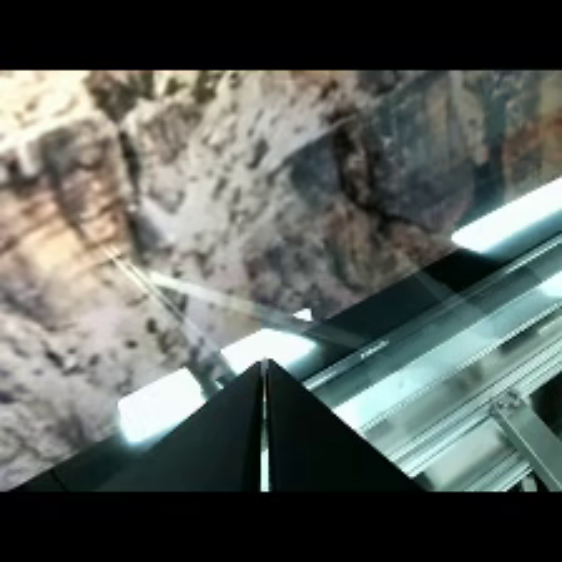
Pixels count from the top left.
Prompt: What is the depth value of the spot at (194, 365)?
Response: Maybe 38.7 cm.

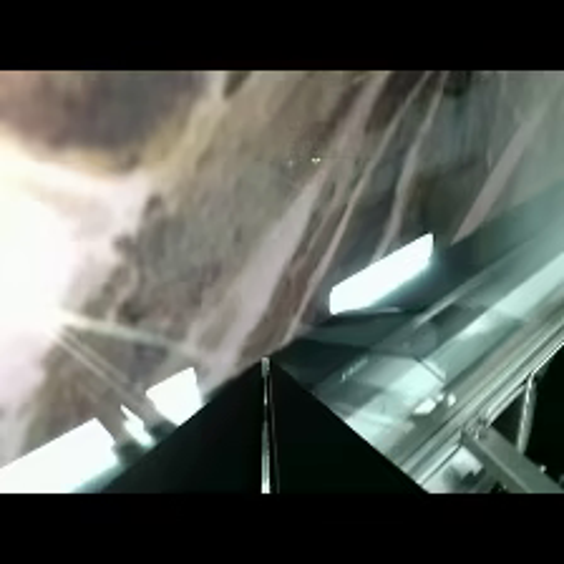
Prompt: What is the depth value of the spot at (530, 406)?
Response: Maybe 61.4 cm.

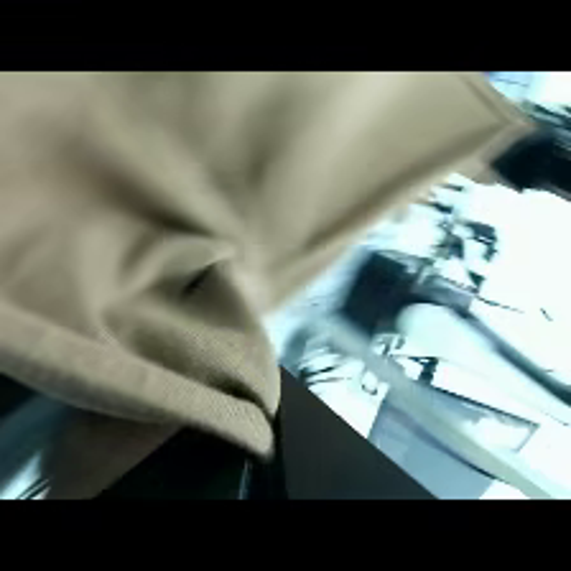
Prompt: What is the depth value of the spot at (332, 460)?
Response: Maybe 12.2 cm.

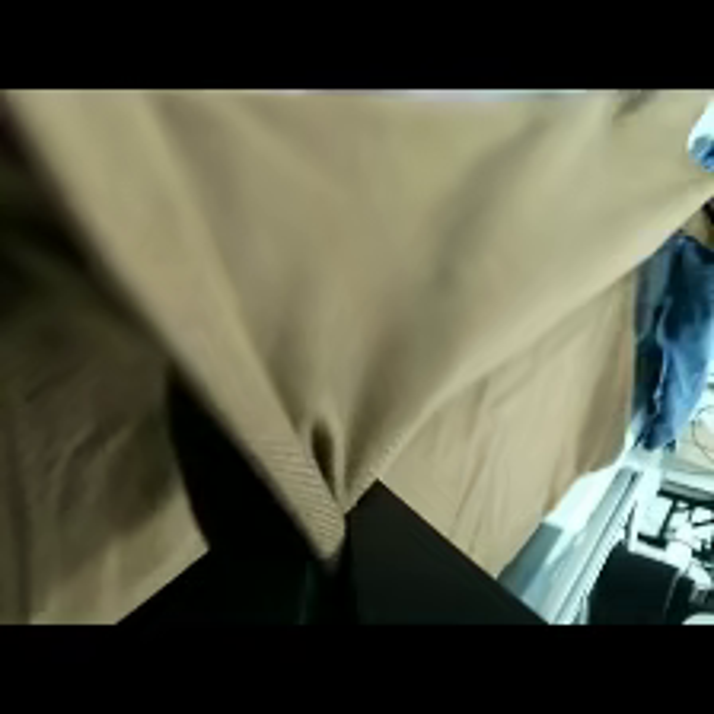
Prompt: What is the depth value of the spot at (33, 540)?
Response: Maybe 19.4 cm.

